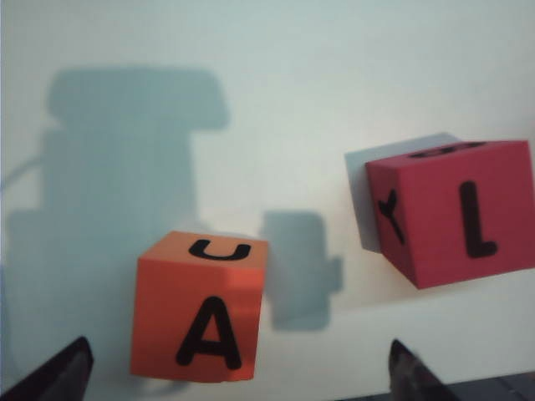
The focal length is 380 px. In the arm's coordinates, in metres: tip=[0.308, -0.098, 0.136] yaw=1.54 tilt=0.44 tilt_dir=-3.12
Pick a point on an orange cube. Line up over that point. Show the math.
Orange cube: at (199, 287)
Going straight down, the gripper lands at: (255, 286)
Error right in the image: about -0.023 m
Error up in the image: about -0.001 m
Image right, in the arm's axes = (cos(yaw), sin(yaw)) = (cos(1.54), sin(1.54)) = (0.031, 1.000)
Image up, in the arm's axes = (-sin(yaw), cos(yaw)) = (-1.000, 0.031)
Move = error right * image right + error up * image up = -0.023 * (0.031, 1.000) + (-0.001) * (-1.000, 0.031) = (0.000, -0.023) m
Goal = tip + move = (0.308, -0.098) + (0.000, -0.023) = (0.308, -0.121) m
Length of the move = sqrt(0.000^2 + (-0.023)^2) = 0.023 m
Lined up before moving (within 0.02 m)? 0.023 >= 0.02, so no
